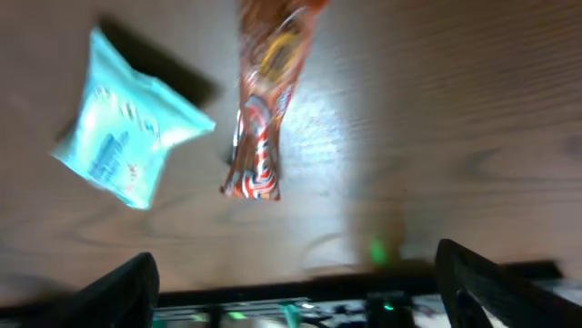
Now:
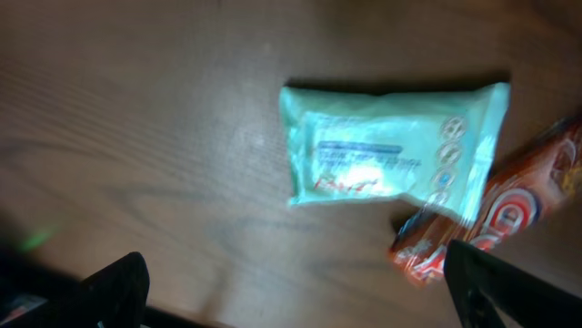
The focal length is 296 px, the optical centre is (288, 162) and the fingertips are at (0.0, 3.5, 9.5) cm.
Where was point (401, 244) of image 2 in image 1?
[226, 182]
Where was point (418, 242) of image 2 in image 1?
[232, 175]
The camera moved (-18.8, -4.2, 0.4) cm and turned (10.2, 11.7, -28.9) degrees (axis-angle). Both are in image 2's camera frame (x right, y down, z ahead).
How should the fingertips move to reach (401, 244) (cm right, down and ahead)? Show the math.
Match in image 1: (226, 182)
Lens distortion: small
Corrected for the turn = (226, 182) rotated by (-10.2, -11.7, 28.9) degrees = (144, 185)
Disparity in x = 144 - 401 = -257 px
Pixels from centre = 144 - 288 = -144 px
Depth = (focal length * move right - pixels from centre * move ahead) / disparity = (296 * (-18.8) - (-144) * 0.4) / (-257) = (-5564.8 - (-57.6)) / (-257) = -5507.2 / (-257) = 21.4 cm
Right of the camera = (x - centre x) * depth / focal length = (401 - 288) * 21.4 / 296 = 8.2 cm
Down from the camera = (y - centre y) * depth / focal length = (244 - 162) * 21.4 / 296 = 5.9 cm
From the fingertips = (right, down, depth) - fingertips = (8.2, 5.9, 21.4) - (0.0, 3.5, 9.5) = (8.2, 2.4, 11.9) cm
Between the fingers? no
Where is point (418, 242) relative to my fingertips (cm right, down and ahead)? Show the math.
Match in image 1: (232, 175)
Lens distortion: small
Corrected for the turn = (232, 175) rotated by (-10.2, -11.7, 28.9) degrees = (154, 182)
Disparity in x = 154 - 418 = -264 px
Pixels from centre = 154 - 288 = -134 px
Depth = (focal length * move right - pixels from centre * move ahead) / disparity = (296 * (-18.8) - (-134) * 0.4) / (-264) = (-5564.8 - (-53.6)) / (-264) = -5511.2 / (-264) = 20.9 cm
Right of the camera = (x - centre x) * depth / focal length = (418 - 288) * 20.9 / 296 = 9.2 cm
Down from the camera = (y - centre y) * depth / focal length = (242 - 162) * 20.9 / 296 = 5.6 cm
From the fingertips = (right, down, depth) - fingertips = (9.2, 5.6, 20.9) - (0.0, 3.5, 9.5) = (9.2, 2.1, 11.4) cm
Between the fingers? no
